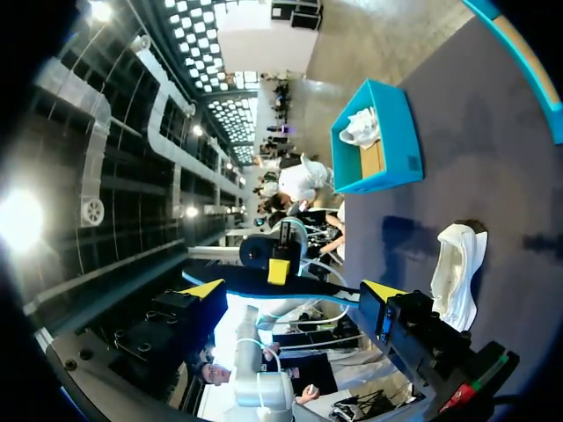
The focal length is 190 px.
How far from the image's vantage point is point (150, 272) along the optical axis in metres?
4.151

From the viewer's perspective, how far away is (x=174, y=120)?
4636 mm

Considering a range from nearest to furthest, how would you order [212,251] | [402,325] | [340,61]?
[402,325], [340,61], [212,251]

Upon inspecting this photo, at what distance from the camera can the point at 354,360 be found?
101.5 centimetres

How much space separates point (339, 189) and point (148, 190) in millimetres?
5549

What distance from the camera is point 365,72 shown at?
5.705 feet

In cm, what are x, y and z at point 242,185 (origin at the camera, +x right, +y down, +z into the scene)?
(-217.9, -131.5, 752.6)

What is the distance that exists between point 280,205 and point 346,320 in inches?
75.46

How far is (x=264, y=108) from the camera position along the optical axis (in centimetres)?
621.6

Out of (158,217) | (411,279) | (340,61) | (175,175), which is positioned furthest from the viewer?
(175,175)

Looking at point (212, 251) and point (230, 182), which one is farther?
point (230, 182)

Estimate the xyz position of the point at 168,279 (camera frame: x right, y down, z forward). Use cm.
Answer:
(-416.4, 208.7, 485.6)

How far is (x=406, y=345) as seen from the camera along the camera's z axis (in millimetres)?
55

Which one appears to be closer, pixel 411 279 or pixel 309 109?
pixel 411 279

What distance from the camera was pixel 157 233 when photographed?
182.89 inches

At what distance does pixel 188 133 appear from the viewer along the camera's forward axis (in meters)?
5.591

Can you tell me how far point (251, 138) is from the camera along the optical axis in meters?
7.181

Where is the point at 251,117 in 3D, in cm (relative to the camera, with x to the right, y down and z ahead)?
(-173.5, -400.0, 659.3)

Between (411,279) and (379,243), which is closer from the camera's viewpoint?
(411,279)

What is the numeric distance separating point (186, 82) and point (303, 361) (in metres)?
7.790

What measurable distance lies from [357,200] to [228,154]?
7671 mm

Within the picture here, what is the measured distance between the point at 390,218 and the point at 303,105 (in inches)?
211.03

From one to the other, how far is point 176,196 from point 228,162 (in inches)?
109.32
